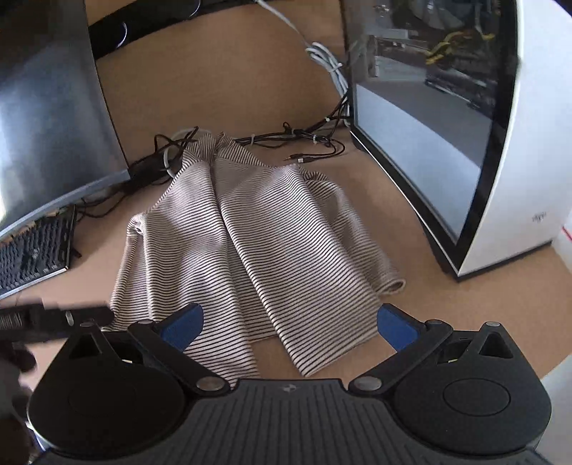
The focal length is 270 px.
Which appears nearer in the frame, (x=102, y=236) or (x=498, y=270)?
(x=498, y=270)

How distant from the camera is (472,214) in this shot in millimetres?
191

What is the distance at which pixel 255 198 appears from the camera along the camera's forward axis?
1.032 ft

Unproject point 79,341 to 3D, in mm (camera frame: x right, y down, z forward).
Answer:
(-71, 31, 62)

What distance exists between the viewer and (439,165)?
0.232m

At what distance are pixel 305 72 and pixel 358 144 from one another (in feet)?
0.598

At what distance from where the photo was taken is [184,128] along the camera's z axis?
0.442m

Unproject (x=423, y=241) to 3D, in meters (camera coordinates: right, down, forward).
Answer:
(0.147, -0.007, 0.276)

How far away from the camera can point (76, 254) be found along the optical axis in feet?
1.121

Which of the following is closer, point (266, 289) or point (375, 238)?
point (266, 289)

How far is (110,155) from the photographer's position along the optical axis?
0.874ft

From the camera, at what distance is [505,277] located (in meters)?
0.222

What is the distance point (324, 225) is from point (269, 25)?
39.9cm

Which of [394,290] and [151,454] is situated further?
[394,290]

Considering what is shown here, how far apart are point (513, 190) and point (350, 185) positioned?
23.7 cm

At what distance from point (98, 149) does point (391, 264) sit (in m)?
0.369

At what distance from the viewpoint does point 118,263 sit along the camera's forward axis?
31.8 cm

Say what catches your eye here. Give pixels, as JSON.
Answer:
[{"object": "curved dark monitor", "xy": [46, 107]}]
